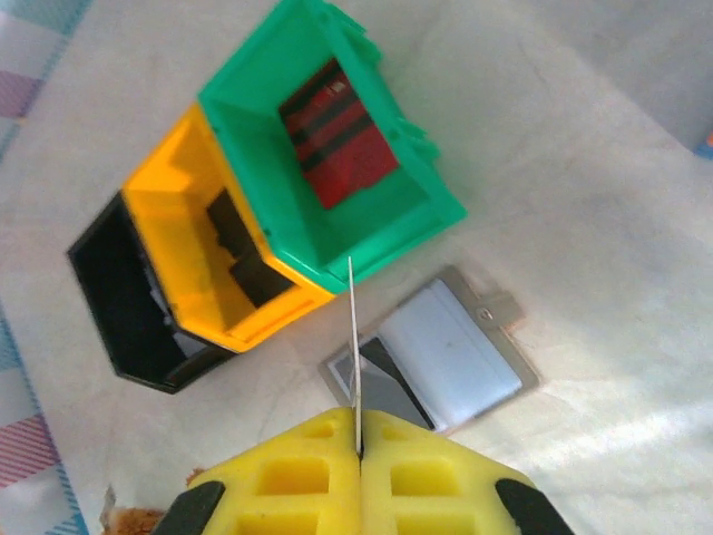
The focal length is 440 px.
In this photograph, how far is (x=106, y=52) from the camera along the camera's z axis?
50.2 cm

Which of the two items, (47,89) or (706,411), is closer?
(706,411)

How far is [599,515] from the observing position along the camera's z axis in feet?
0.965

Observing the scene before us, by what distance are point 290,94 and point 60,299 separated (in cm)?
48.7

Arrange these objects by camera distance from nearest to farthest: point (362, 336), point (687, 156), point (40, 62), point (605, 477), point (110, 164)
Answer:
point (687, 156), point (605, 477), point (362, 336), point (110, 164), point (40, 62)

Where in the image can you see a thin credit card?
(352, 334)

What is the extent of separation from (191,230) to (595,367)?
35.3cm

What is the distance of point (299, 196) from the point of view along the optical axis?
350mm

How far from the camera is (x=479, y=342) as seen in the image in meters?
0.313

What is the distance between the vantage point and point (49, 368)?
653mm

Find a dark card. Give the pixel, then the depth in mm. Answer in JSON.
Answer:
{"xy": [240, 240], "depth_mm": 418}

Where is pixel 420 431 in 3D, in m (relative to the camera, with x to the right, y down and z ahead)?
(0.012, 0.029, 0.078)

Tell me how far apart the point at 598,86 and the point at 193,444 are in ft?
1.695

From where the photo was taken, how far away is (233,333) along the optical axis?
0.384 m

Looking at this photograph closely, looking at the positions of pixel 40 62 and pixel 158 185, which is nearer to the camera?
pixel 158 185

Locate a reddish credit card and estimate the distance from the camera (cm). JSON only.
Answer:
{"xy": [339, 133], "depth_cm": 34.9}

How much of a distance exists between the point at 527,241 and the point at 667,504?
18.7 cm

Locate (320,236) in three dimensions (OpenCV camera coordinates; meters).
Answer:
(-0.024, -0.025, 0.346)

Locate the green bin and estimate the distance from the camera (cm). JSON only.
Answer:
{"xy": [418, 212], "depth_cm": 29.1}

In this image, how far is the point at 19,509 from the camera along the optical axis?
2.136 ft

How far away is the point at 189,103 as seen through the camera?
0.443 metres
